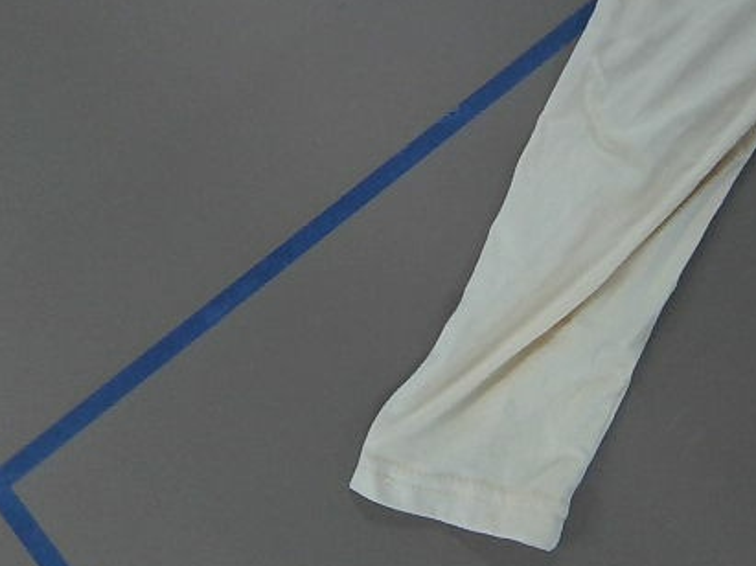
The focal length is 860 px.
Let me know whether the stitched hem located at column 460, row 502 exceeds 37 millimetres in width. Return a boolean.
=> False
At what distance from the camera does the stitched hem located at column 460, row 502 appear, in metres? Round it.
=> Approx. 0.38 metres
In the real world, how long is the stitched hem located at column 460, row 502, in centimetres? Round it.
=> Approx. 9 centimetres
